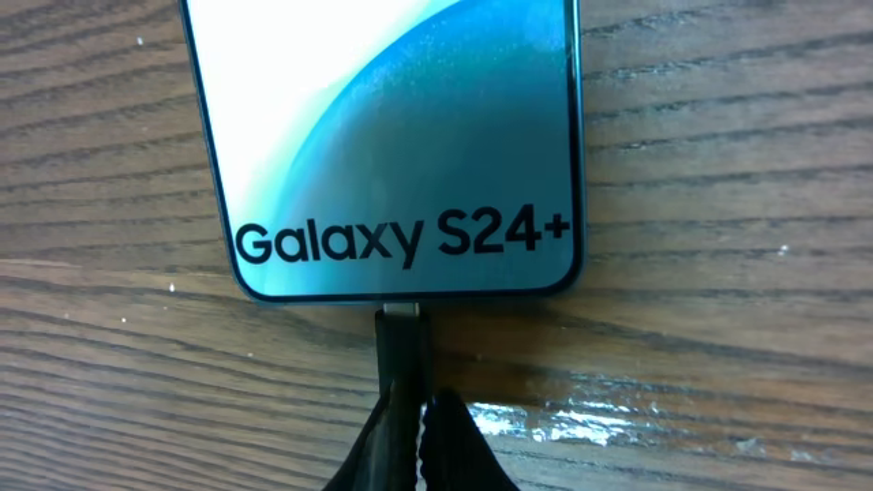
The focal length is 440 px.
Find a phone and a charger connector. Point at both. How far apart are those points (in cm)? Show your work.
Phone: at (389, 137), depth ≈ 8.4 cm
Charger connector: at (398, 334), depth ≈ 9.6 cm
Offset across the image ≈ 4.0 cm
Depth offset = 9.6 − 8.4 = 1.2 cm
Total distance = √(offset across the image² + depth offset²) = √(4.0² + 1.2²) = 4.2 cm
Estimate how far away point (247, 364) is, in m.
0.113
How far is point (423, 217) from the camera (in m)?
0.086
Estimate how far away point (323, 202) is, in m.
0.089
